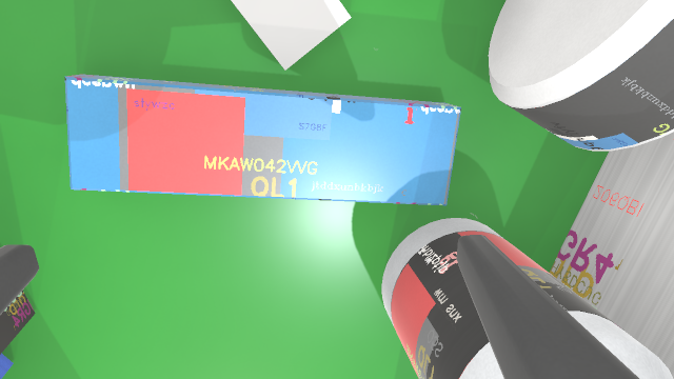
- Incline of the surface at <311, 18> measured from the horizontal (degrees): 0
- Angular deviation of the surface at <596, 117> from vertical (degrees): 30
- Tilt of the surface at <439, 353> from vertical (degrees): 0
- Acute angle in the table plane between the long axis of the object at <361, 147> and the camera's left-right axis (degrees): 5
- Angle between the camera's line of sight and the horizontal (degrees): 72
